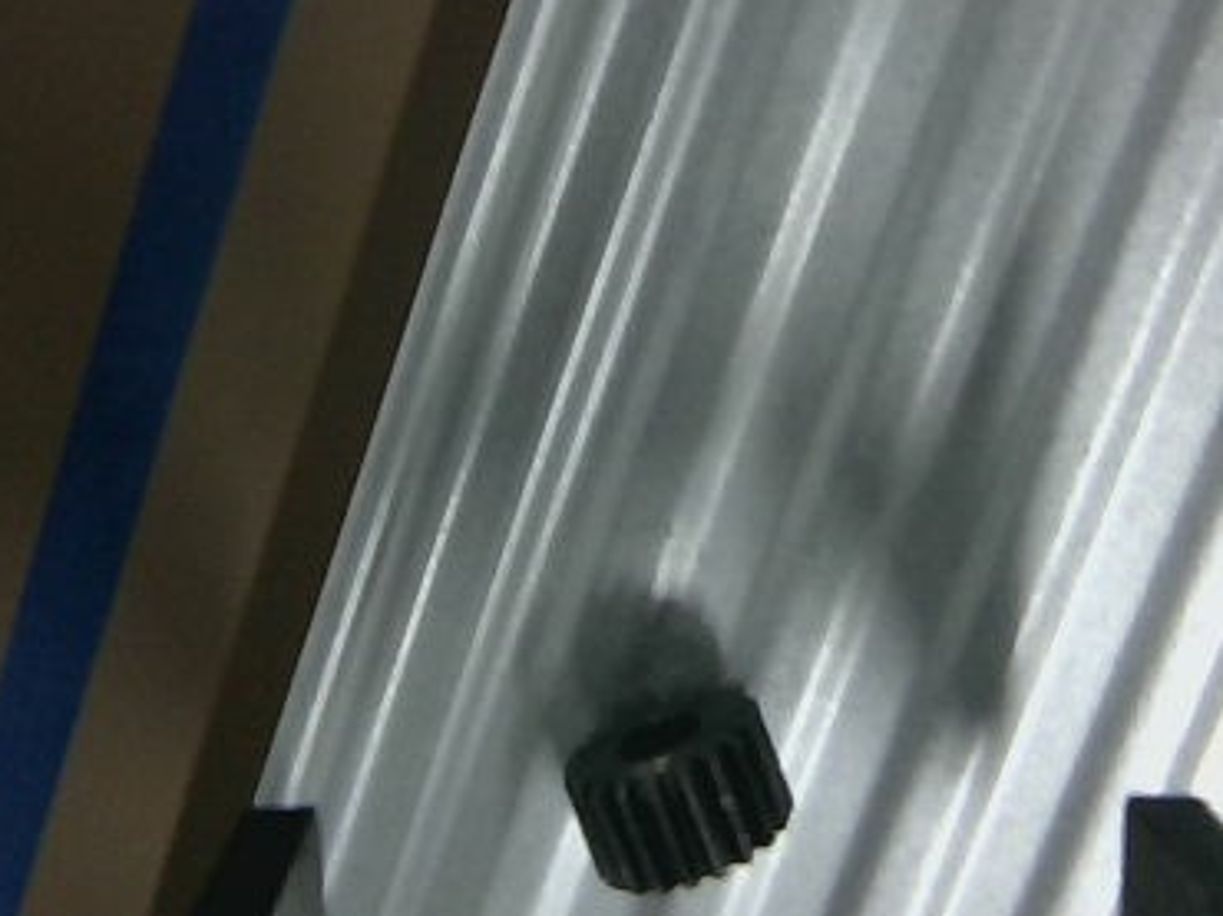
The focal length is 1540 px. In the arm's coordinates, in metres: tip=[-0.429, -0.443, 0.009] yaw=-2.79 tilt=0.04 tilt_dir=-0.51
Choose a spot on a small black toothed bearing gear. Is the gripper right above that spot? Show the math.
Small black toothed bearing gear: at (679, 791)
Where the gripper would land: (714, 858)
Gap right in the image ≈ -0.004 m
Gap up in the image ≈ 0.010 m
Image right, in the arm's axes = (cos(yaw), sin(yaw)) = (cos(-2.79), sin(-2.79)) = (-0.939, -0.344)
Image up, in the arm's axes = (-sin(yaw), cos(yaw)) = (0.344, -0.939)
Move = gap right × image right + gap up × image up = -0.004 × (-0.939, -0.344) + 0.010 × (0.344, -0.939) = (0.007, -0.008) m
Goal = tip + move = (-0.429, -0.443) + (0.007, -0.008) = (-0.422, -0.451) m
Length of the move = √(0.007² + (-0.008)²) = 0.011 m
Lined up (within 0.02 m)? 0.011 < 0.02, so yes
